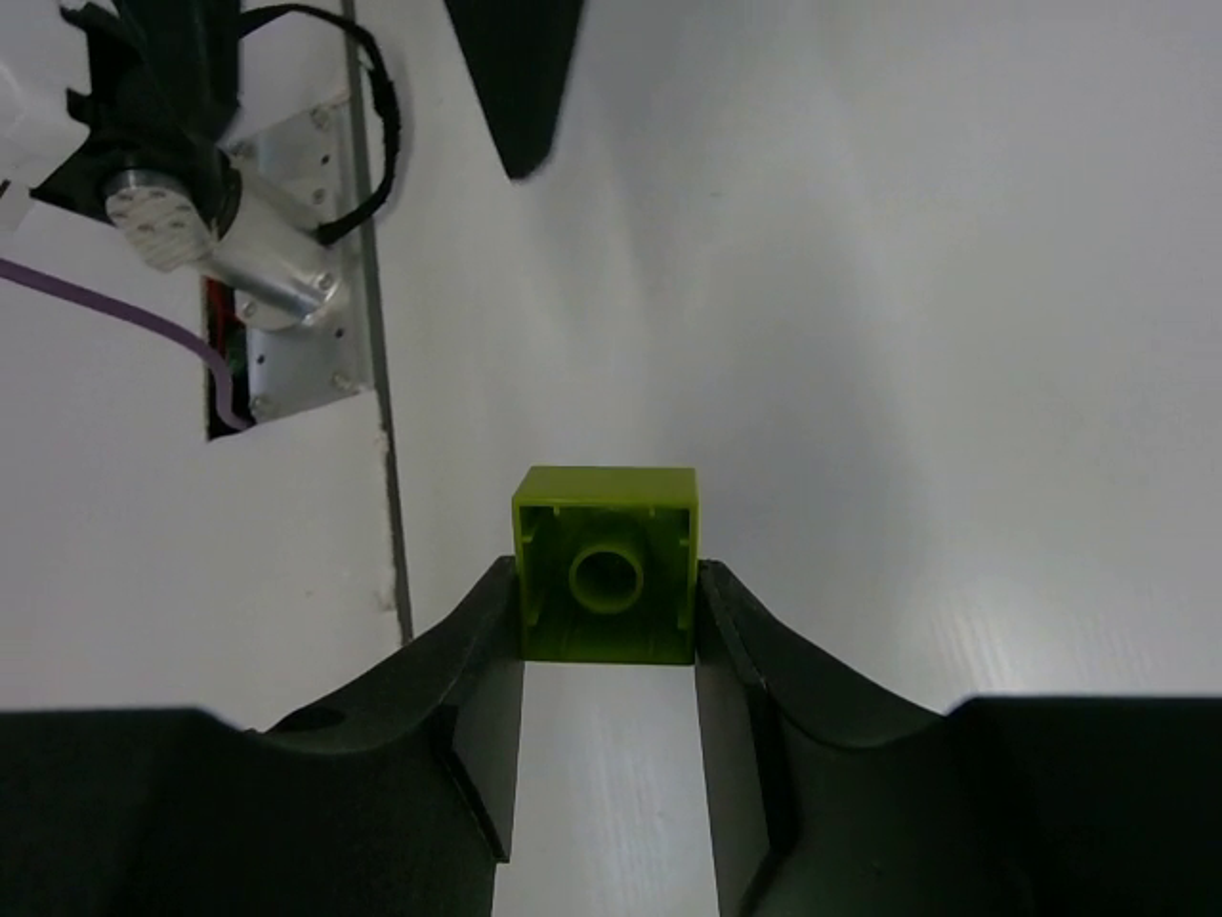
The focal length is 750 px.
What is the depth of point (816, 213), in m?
0.371
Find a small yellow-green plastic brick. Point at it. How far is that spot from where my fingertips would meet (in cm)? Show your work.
Where the fingertips would meet: at (610, 577), depth ≈ 14.9 cm
Small yellow-green plastic brick: at (604, 535), depth ≈ 12.8 cm
Ahead = object depth - fingertip depth = 12.8 - 14.9 = -2.1 cm
Right of the fingertips ≈ -0.1 cm
Down from the fingertips ≈ -1.0 cm
Straight-line distance = √(ahead² + right² + down²) = √((-2.1)² + (-0.1)² + (-1.0)²) = 2.3 cm
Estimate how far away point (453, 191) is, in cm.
44.7
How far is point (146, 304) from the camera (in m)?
0.516
